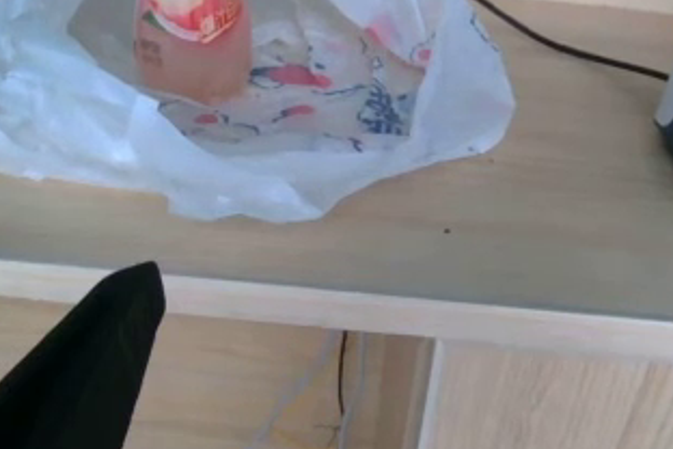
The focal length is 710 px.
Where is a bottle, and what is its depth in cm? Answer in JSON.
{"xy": [190, 7], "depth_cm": 38.0}
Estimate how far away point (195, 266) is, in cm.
29.0
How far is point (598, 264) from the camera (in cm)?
30.8
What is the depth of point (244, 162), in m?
0.271
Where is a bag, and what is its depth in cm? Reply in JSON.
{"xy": [378, 98], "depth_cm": 38.9}
